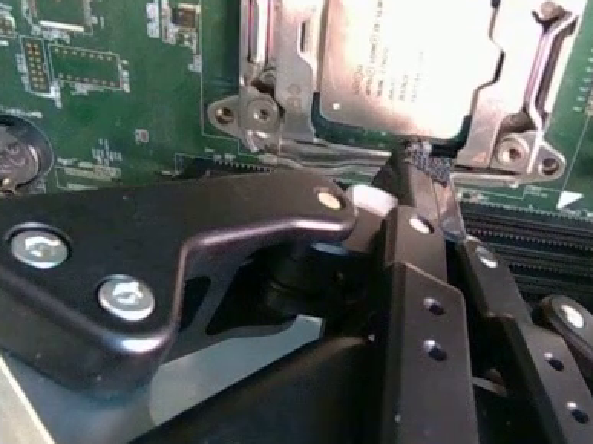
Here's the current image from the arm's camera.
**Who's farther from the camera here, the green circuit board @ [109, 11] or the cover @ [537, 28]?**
The green circuit board

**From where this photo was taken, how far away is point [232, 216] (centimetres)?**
9.8 cm

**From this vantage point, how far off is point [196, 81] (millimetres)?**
174 mm

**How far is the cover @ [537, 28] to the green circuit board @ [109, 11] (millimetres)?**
111 mm

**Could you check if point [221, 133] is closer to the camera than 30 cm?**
Yes

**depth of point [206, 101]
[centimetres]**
17.7 cm

